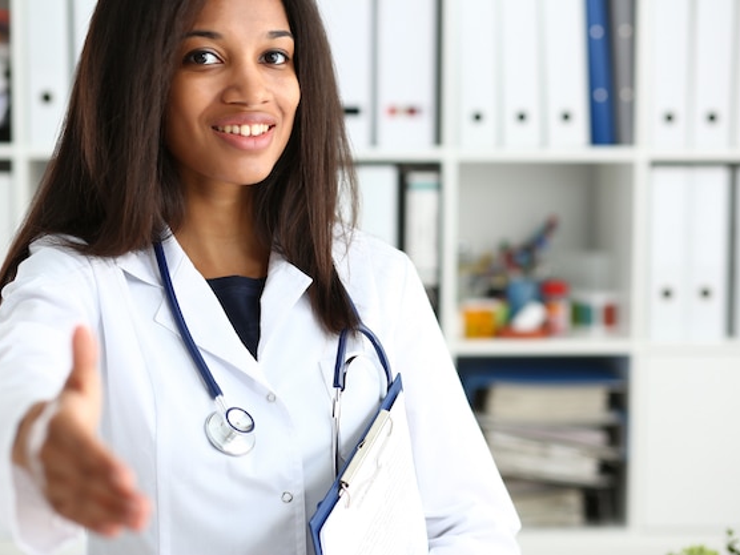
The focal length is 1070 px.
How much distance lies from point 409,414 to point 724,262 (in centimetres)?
139

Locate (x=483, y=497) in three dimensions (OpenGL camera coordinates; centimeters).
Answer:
(14, -27, -130)

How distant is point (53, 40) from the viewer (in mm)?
2288

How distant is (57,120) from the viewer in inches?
92.1

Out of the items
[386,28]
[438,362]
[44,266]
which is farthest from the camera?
[386,28]

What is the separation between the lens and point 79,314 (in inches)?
42.6

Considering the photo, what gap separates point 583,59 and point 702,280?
0.56 metres

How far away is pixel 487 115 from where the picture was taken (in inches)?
94.2

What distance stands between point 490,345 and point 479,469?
1.14 meters

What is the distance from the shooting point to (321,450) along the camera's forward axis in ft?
3.89

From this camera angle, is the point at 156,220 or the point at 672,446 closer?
the point at 156,220

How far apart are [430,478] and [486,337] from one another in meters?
1.22

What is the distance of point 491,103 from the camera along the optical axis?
239 centimetres

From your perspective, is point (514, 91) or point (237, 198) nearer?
point (237, 198)

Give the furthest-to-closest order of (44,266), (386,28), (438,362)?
(386,28) > (438,362) > (44,266)

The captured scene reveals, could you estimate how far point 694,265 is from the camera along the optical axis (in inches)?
95.5

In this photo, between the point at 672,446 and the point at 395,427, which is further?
the point at 672,446

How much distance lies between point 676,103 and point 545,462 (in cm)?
87

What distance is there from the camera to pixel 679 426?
8.09ft

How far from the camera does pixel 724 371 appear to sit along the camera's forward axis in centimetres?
245

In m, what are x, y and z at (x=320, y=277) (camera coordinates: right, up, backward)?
(-0.06, 0.00, -1.26)

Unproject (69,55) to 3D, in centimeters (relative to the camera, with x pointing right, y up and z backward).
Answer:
(-64, 48, -230)

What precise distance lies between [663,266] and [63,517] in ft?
6.42
